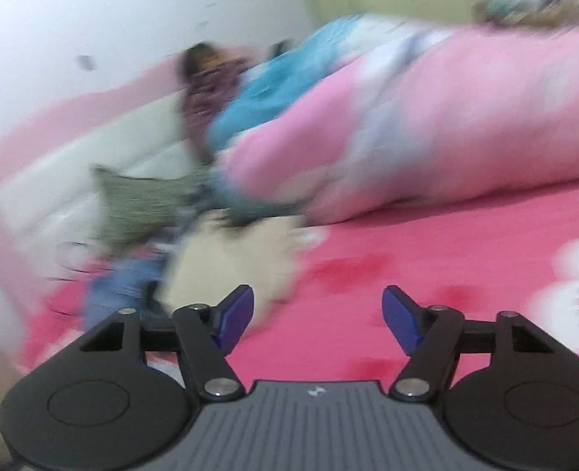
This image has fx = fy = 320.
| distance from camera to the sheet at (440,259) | 39.2 centimetres. |
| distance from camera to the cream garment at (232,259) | 50.9 centimetres. |
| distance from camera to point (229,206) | 64.5 centimetres. |
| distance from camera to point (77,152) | 94.9 centimetres. |
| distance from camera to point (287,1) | 175.6 centimetres. |
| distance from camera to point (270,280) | 50.2 centimetres. |
